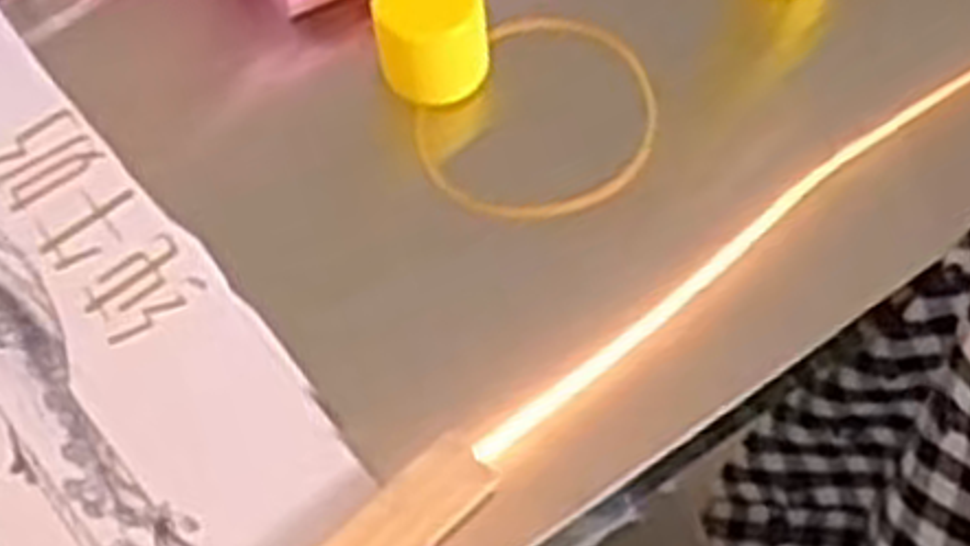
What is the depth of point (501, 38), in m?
0.453
